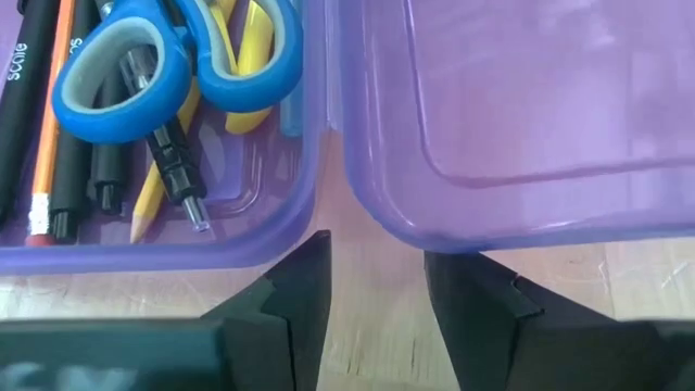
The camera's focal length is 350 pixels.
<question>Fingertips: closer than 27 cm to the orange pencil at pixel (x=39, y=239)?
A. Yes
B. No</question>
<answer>A</answer>
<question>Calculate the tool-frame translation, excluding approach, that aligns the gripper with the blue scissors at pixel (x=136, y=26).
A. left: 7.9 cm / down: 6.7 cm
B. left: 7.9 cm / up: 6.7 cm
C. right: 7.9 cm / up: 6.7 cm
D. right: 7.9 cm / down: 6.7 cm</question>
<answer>B</answer>
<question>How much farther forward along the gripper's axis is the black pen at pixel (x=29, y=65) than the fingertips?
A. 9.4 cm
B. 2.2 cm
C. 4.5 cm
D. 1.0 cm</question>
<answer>C</answer>
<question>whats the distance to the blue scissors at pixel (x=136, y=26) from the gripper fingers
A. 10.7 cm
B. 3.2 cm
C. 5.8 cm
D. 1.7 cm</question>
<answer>A</answer>
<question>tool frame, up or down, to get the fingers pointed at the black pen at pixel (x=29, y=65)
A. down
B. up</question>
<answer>B</answer>
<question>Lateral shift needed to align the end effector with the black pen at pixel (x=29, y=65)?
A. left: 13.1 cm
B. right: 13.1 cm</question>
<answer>A</answer>
